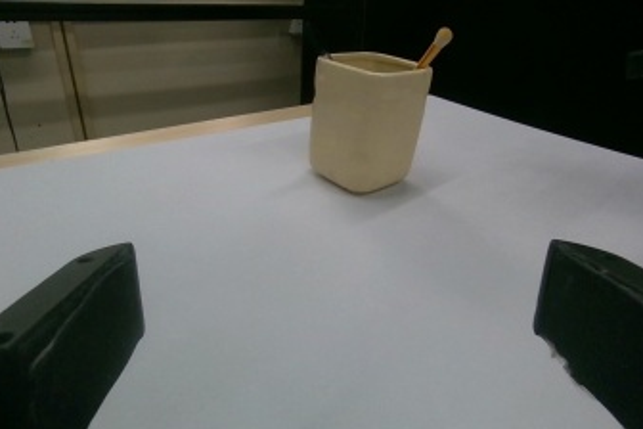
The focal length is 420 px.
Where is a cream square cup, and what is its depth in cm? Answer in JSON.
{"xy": [366, 119], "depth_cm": 33.9}
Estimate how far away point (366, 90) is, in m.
0.33
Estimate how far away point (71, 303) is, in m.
0.07
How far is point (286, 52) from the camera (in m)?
1.77
